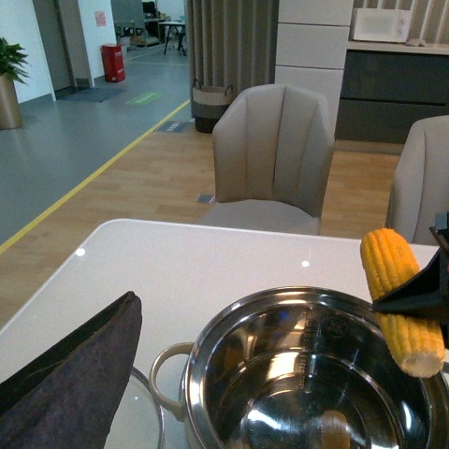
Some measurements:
If I wanted my jaws lined up with the dark grey wedge at (64, 374), how far would I slide sideways? No need to be exact.

5 cm to the left

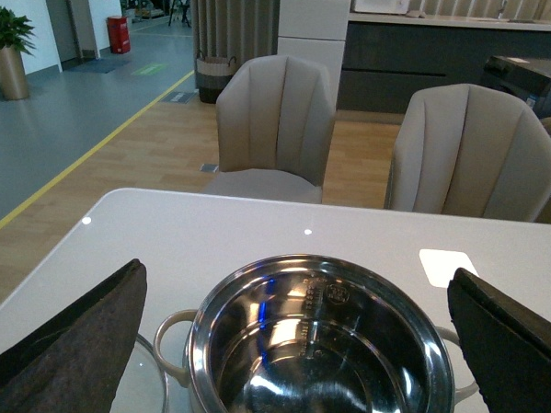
If I wanted my jaws lined up with the pot at (318, 340), how far would I slide sideways? No need to be exact.

6 cm to the right

